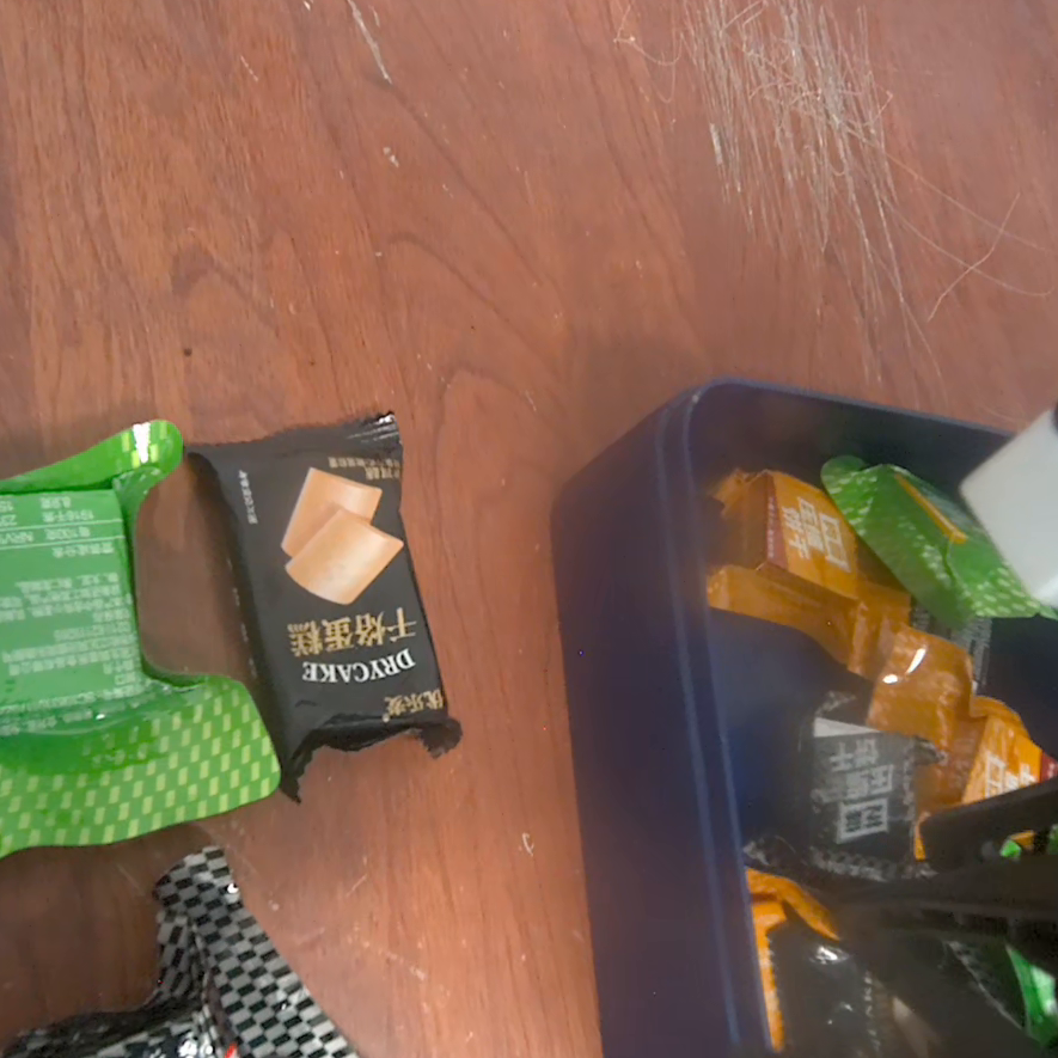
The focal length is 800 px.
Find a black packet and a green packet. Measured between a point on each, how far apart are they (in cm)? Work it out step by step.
Black packet: pixel (330, 593), depth: about 18.9 cm
Green packet: pixel (67, 747), depth: about 15.5 cm
Gap in the image plane: about 5.2 cm
Depth gap = 18.9 - 15.5 = 3.4 cm
Distance = sqrt(gap in the image plane^2 + depth gap^2) = sqrt(5.2^2 + 3.4^2) = 6.2 cm
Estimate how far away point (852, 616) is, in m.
0.26
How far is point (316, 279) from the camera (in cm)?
22.3
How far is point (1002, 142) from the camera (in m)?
0.43
